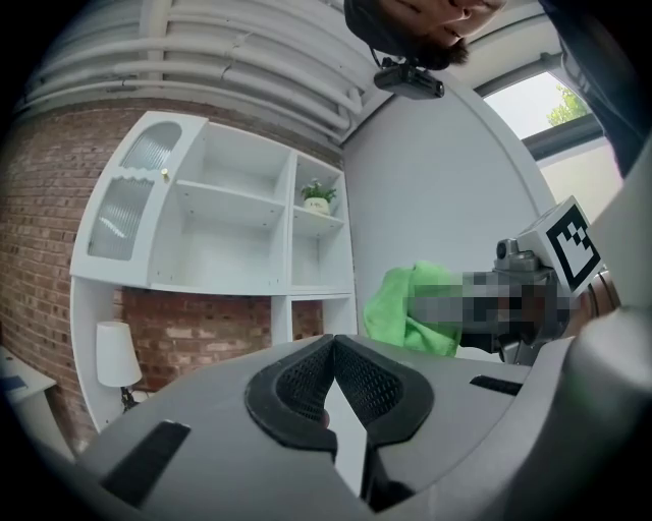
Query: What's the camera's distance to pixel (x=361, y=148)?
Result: From the viewpoint of this photo, pixel (x=361, y=148) is 114.1 cm away.
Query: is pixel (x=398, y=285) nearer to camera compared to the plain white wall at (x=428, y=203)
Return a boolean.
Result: True
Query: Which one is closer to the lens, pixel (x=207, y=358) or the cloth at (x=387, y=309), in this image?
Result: Of pixel (x=207, y=358) and the cloth at (x=387, y=309), the one in front from the camera's view is the cloth at (x=387, y=309).
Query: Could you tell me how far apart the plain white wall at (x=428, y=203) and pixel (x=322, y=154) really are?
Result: Measured point to point, the plain white wall at (x=428, y=203) and pixel (x=322, y=154) are 96.2 cm apart.
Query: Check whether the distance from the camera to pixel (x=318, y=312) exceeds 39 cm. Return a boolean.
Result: True
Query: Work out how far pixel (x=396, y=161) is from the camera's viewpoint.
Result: In camera coordinates, pixel (x=396, y=161) has a depth of 86.5 cm.
